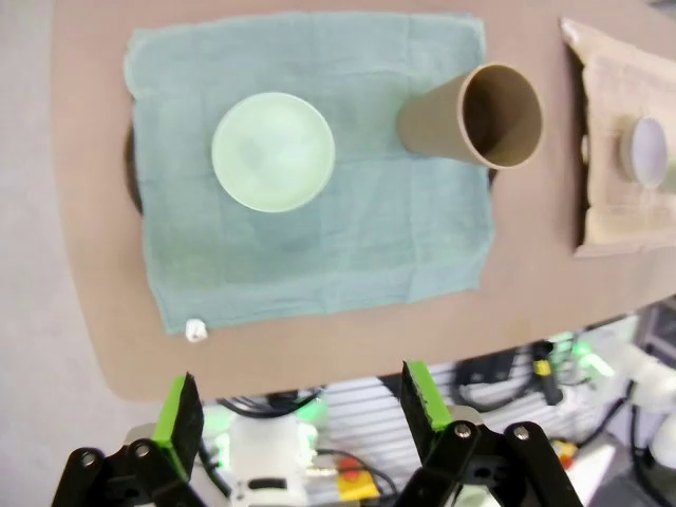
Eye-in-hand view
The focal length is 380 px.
[request] Determine the physical width of the glossy mint green round bowl at (273, 147).
Options: 64 millimeters | 33 millimeters | 121 millimeters | 18 millimeters
[reply] 121 millimeters
[request] Give me the range from the camera to the glossy mint green round bowl at (273, 147).
Options: 744 millimeters | 365 millimeters
[reply] 365 millimeters
